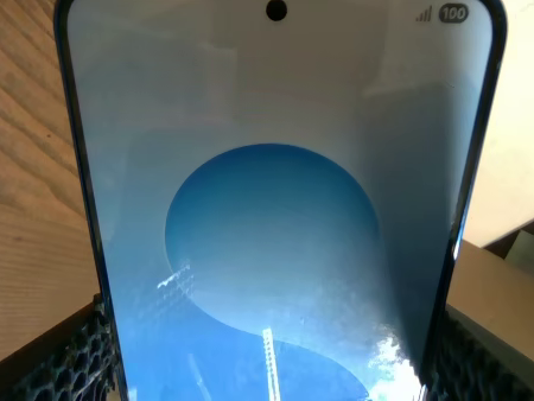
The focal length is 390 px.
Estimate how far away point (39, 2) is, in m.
0.17
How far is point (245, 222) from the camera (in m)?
0.08
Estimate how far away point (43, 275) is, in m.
0.26
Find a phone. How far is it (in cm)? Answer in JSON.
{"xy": [279, 96], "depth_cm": 6.7}
